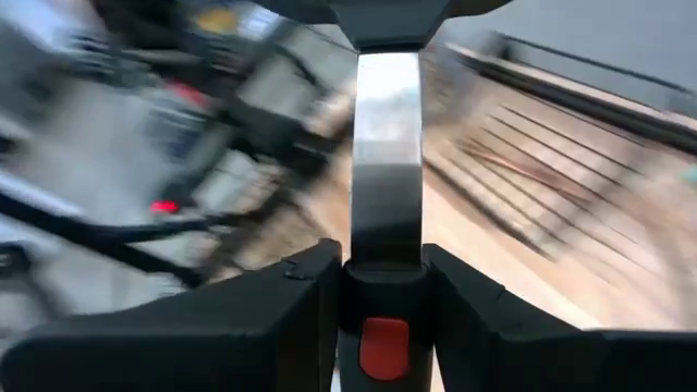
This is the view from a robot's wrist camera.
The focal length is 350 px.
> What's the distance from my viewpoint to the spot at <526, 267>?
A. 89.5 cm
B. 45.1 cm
B. 45.1 cm
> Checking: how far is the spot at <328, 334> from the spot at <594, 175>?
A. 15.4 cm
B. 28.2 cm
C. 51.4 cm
C. 51.4 cm
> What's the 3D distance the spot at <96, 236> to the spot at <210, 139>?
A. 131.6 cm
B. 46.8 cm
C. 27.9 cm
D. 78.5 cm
B. 46.8 cm
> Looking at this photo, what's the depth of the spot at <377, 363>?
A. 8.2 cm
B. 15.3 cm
A. 8.2 cm
